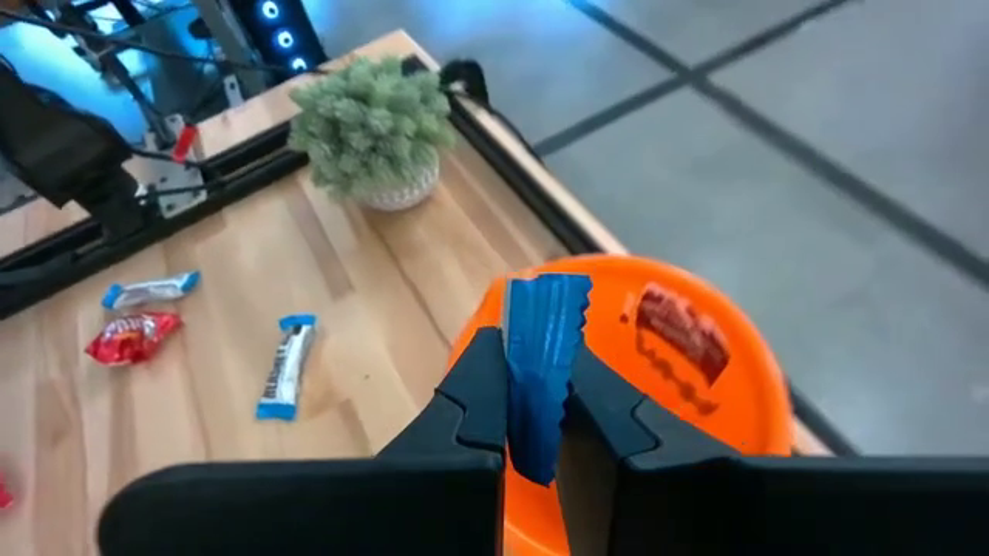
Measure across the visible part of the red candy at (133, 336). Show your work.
True size: about 4.6 cm
Endpoints: (130, 315), (137, 362)
Size in the image = sqrt((137 - 130)^2 + (362 - 315)^2) = 48 px
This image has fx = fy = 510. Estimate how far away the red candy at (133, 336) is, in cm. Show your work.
Distance = focal length * true size / size in the image = 510 * 4.6 / 48 = 48.9 cm
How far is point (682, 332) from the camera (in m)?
0.296
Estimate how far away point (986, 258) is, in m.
1.262
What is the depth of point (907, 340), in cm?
118.2
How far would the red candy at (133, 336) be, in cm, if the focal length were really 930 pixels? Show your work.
Distance = focal length * true size / size in the image = 930 * 4.6 / 48 = 89.1 cm
